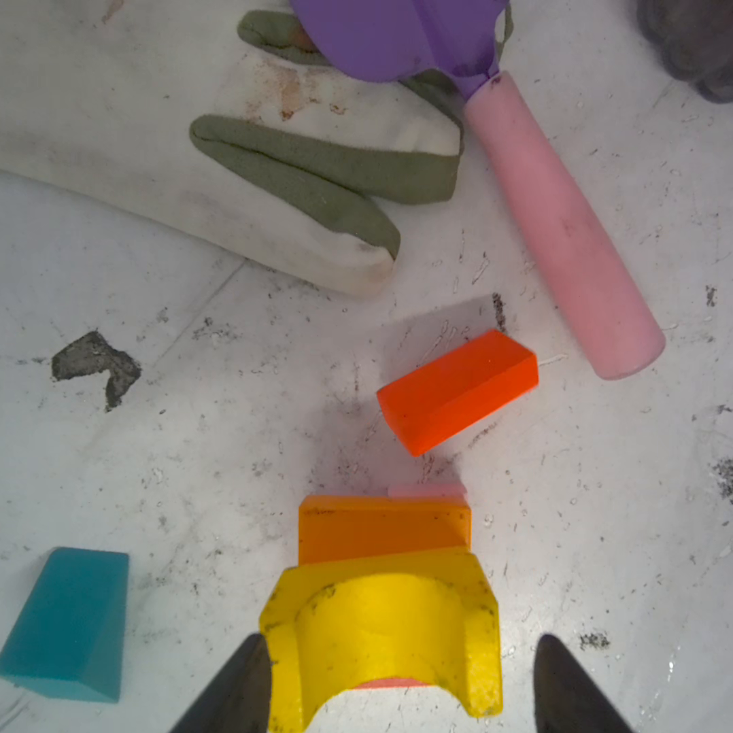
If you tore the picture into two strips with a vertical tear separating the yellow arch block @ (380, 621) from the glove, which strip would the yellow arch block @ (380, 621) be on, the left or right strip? Right.
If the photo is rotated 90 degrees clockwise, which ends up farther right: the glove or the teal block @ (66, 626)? The glove.
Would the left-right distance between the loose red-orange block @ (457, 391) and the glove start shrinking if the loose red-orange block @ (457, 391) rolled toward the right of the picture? No.
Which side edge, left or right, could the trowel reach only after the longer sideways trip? Left.
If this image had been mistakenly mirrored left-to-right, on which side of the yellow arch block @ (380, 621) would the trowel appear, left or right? Left.
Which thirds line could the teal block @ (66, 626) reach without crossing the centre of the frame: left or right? Left.
